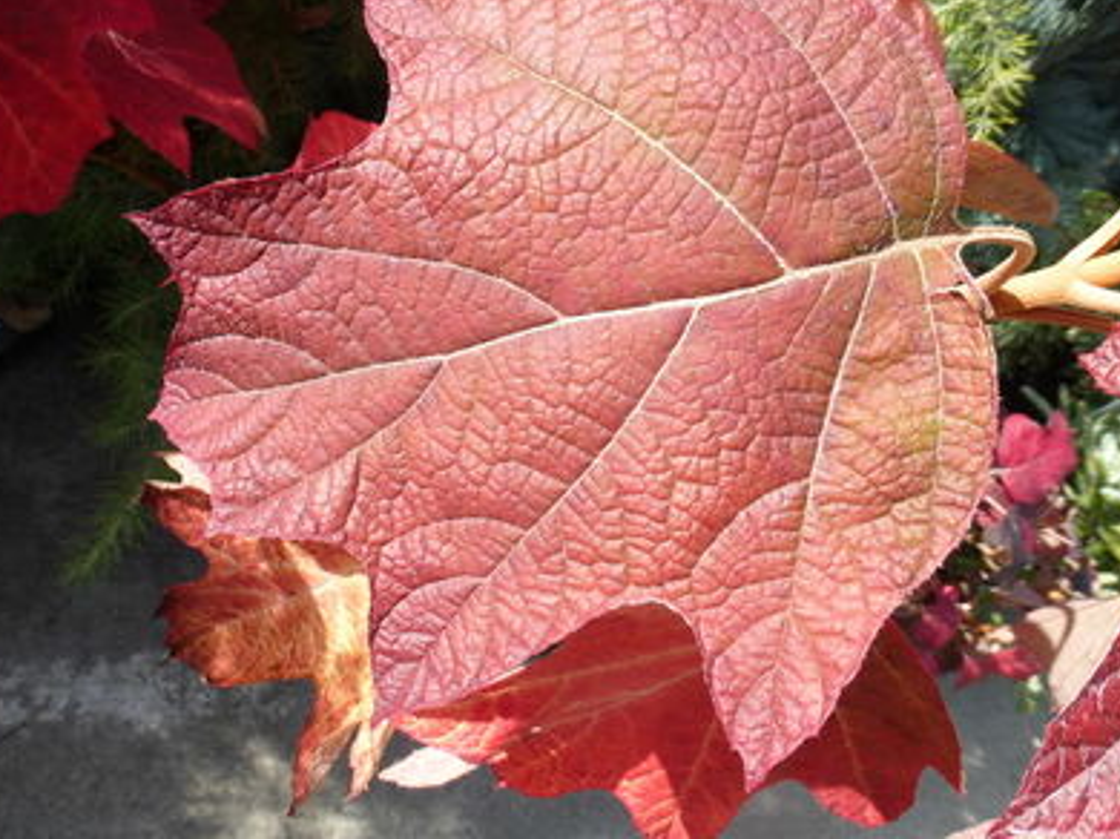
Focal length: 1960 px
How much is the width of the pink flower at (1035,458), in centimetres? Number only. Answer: 4
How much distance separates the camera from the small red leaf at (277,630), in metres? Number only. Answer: 0.51
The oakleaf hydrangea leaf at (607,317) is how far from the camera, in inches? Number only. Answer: 15
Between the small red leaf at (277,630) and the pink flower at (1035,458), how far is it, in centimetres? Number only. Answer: 33
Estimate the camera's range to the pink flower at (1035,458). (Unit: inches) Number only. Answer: 29
